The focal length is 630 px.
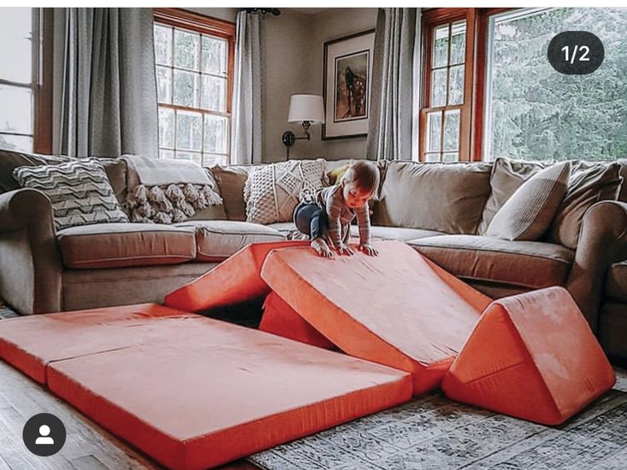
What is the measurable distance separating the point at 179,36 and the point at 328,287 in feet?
11.9

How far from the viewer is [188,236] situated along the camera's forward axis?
315 cm

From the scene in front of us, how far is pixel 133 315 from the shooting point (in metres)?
2.71

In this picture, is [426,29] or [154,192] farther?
[426,29]

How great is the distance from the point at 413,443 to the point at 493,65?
3674 millimetres

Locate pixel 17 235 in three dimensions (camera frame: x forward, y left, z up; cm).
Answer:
(291, 137, 0)

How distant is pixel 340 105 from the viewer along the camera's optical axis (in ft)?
18.4

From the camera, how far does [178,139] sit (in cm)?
519

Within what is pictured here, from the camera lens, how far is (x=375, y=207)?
4.04 meters

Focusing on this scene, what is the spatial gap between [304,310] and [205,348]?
365mm

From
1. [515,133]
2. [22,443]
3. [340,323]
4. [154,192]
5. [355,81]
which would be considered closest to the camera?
[22,443]

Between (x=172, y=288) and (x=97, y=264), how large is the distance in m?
0.41

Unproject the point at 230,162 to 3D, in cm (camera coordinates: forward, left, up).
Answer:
(547, 72, 63)

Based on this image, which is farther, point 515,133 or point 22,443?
point 515,133

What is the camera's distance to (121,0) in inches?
43.7

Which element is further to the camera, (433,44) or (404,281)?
(433,44)

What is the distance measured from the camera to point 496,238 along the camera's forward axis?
3.00 metres

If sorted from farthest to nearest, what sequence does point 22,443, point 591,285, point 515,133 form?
point 515,133, point 591,285, point 22,443

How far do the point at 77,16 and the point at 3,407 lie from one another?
3.31 metres

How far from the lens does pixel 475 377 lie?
1.81 meters

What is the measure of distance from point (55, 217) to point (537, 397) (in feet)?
7.92

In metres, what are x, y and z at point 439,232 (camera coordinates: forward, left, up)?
(3.62, -0.72, 0.01)

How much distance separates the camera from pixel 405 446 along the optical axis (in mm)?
1504
